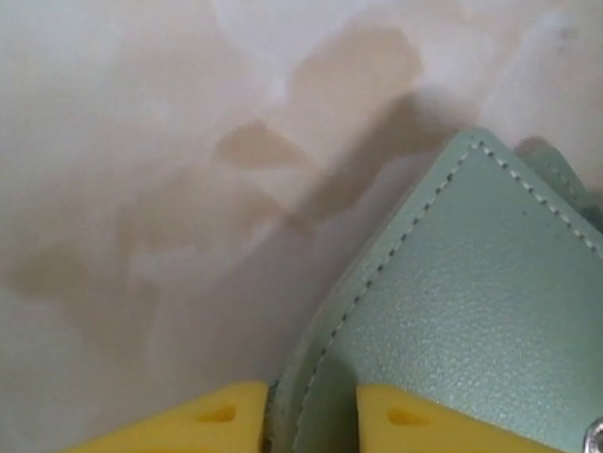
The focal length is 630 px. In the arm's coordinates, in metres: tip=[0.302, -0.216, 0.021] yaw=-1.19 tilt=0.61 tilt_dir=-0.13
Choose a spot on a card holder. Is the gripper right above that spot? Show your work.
Card holder: pixel (495, 324)
Where the gripper would land: (313, 414)
Gap right in the picture: about 0.028 m
Gap up in the picture: about 0.014 m
Picture right, in the arm's axes = (cos(yaw), sin(yaw)) = (cos(-1.19), sin(-1.19)) = (0.372, -0.928)
Picture up, in the arm's axes = (-sin(yaw), cos(yaw)) = (0.928, 0.372)
Move = gap right * picture right + gap up * picture up = 0.028 * (0.372, -0.928) + 0.014 * (0.928, 0.372) = (0.023, -0.021) m
New position = tip + move = (0.302, -0.216) + (0.023, -0.021) = (0.325, -0.237) m
Distance to move = sqrt(0.023^2 + (-0.021)^2) = 0.031 m
Lined up (within 0.02 m)? 0.031 >= 0.02, so no
